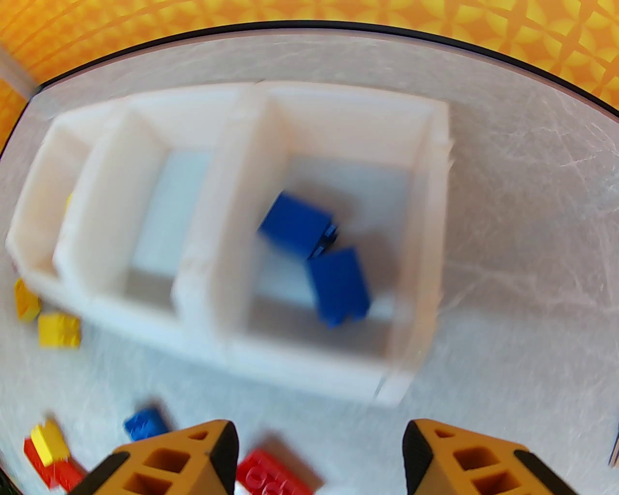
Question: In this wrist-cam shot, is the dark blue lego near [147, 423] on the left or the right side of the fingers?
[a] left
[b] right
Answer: [a]

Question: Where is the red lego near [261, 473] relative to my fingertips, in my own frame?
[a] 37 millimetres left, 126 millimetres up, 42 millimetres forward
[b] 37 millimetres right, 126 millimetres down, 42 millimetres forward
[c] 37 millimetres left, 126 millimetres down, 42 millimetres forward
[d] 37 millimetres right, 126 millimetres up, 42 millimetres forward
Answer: [c]

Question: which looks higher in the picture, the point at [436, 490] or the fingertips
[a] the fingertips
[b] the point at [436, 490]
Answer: [a]

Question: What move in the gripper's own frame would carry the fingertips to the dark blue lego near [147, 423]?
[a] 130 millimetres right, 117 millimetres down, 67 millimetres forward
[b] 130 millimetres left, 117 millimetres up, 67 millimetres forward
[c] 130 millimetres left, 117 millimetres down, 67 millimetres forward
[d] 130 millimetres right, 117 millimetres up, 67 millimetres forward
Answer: [c]

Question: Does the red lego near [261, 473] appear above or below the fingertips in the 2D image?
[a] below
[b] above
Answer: [a]

